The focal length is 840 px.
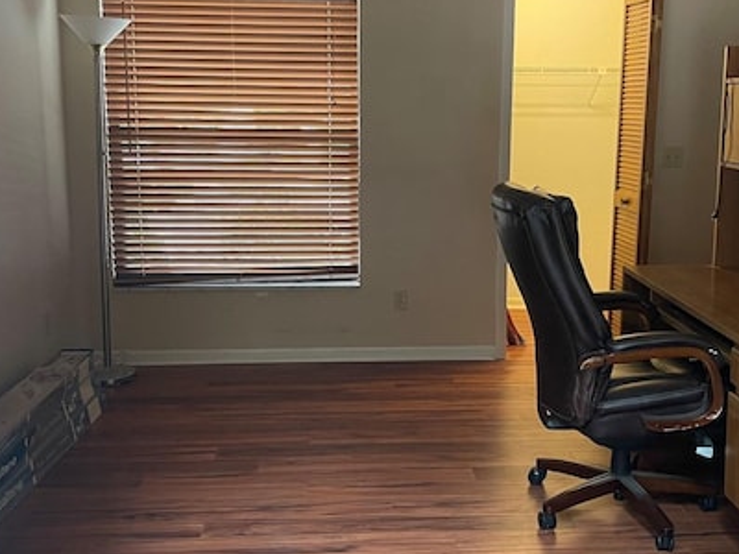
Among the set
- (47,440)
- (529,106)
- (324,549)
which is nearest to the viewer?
(324,549)

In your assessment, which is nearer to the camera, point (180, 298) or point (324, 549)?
point (324, 549)

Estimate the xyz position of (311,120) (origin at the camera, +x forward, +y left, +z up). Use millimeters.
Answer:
(4582, 319, 859)

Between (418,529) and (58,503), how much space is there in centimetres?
132

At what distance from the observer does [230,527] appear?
2.94m

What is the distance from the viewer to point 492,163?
182 inches

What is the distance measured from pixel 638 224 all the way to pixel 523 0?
6.17 ft

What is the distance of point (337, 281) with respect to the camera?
187 inches

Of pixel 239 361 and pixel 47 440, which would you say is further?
pixel 239 361

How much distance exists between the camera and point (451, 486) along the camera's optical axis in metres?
3.21

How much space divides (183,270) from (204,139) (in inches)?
29.1

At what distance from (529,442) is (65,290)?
8.41 ft

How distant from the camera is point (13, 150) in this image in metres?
3.77

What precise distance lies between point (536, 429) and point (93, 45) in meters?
2.80

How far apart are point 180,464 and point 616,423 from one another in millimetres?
1761

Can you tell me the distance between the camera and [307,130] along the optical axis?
15.0ft

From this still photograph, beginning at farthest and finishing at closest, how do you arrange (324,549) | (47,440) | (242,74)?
(242,74) → (47,440) → (324,549)

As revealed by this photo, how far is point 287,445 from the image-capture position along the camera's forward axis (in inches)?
142

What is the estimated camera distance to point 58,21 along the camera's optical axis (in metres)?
4.33

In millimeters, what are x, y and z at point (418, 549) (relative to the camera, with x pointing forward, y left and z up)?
(2762, -161, -887)

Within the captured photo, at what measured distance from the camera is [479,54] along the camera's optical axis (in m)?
4.49

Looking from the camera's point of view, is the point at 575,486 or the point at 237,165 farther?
the point at 237,165

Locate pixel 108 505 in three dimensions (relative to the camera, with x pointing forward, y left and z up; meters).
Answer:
(3.12, 0.95, -0.83)
